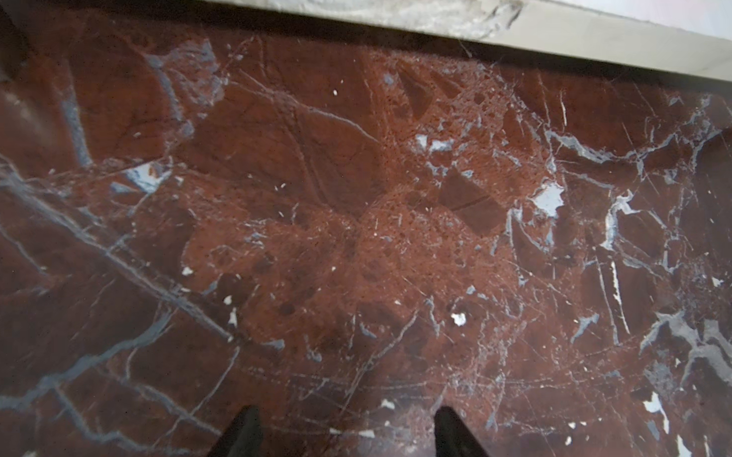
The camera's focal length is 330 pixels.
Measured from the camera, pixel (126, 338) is 96 mm away.
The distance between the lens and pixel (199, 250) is 109 mm.
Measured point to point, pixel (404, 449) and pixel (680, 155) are 235 mm apart.
